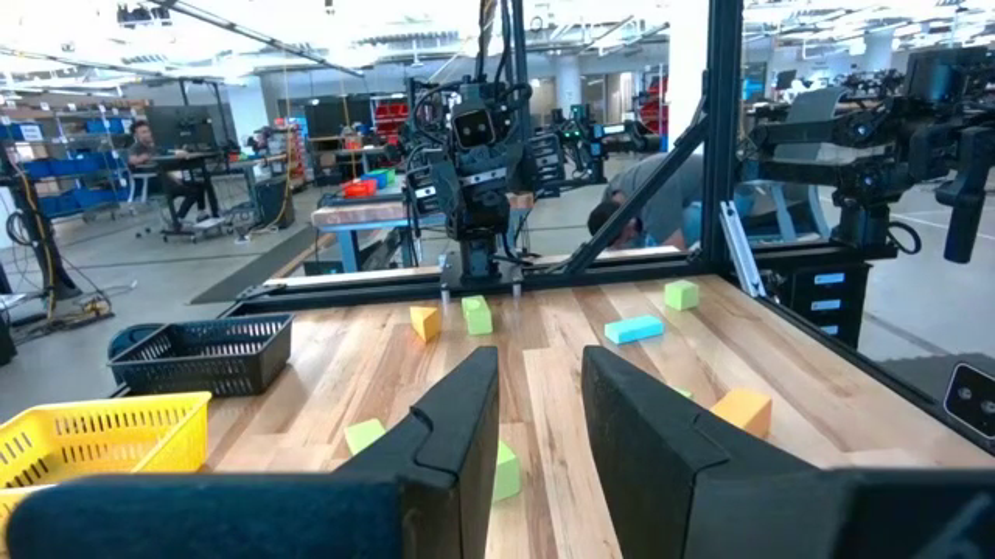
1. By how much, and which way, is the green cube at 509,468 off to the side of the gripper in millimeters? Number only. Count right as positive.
-5
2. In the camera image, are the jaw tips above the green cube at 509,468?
yes
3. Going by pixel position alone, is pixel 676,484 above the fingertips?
no
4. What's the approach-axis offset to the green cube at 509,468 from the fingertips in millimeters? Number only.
188
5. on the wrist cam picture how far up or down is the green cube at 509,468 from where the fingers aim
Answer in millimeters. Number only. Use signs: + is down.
184
